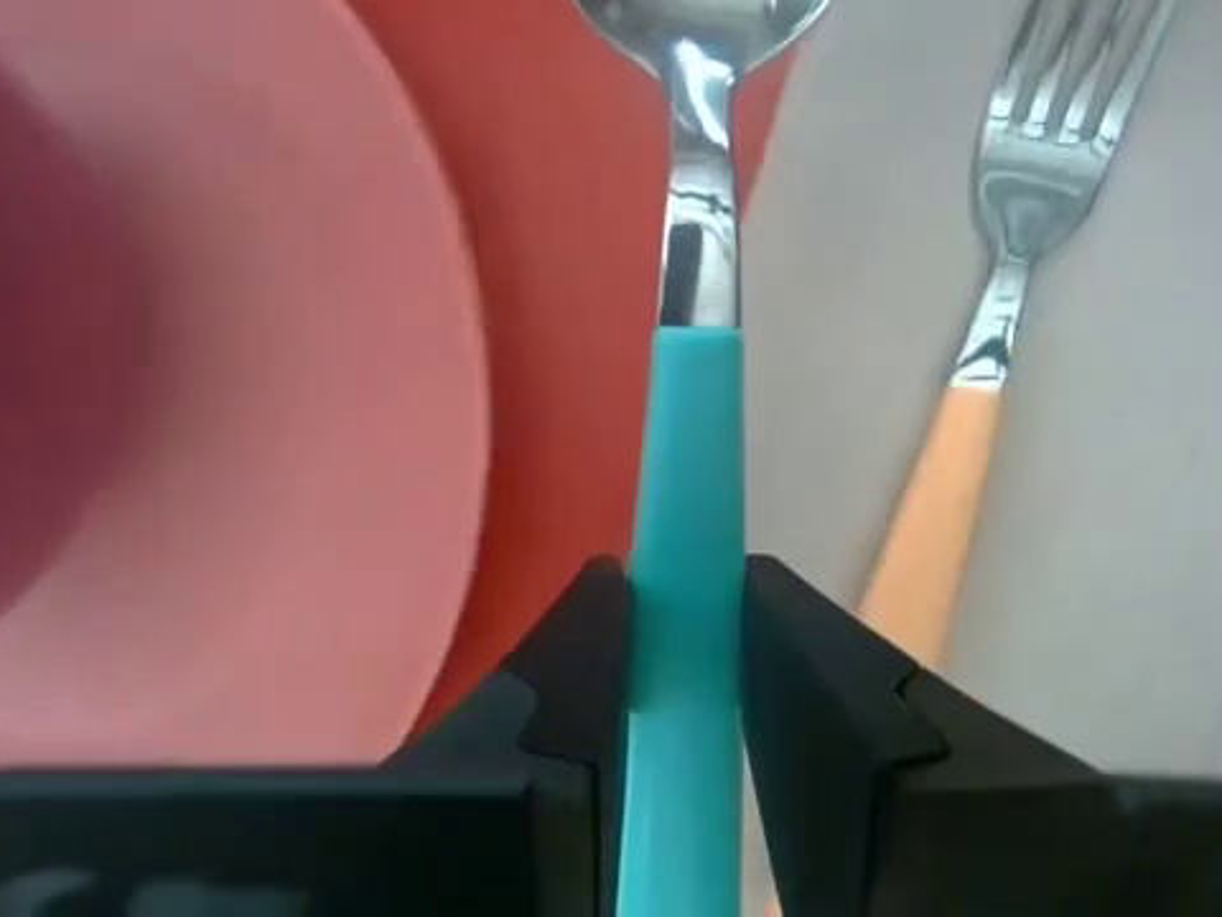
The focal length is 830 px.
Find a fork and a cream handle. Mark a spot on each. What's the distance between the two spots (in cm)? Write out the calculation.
Fork: at (1085, 49), depth ≈ 15.1 cm
Cream handle: at (910, 599), depth ≈ 16.3 cm
Gap in the image plane ≈ 10.7 cm
Depth gap = 16.3 − 15.1 = 1.2 cm
Straight-line distance = √(gap in the image plane² + depth gap²) = √(10.7² + 1.2²) = 10.8 cm
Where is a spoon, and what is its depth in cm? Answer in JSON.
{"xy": [688, 880], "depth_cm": 9.5}
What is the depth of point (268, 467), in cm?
19.1
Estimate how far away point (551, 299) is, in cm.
18.1
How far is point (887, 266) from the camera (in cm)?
16.4
